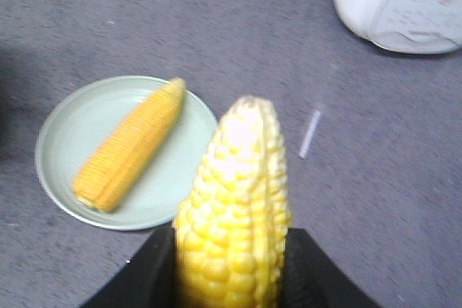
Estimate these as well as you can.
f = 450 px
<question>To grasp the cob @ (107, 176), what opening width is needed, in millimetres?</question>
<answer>I'd put it at 46 millimetres.</answer>
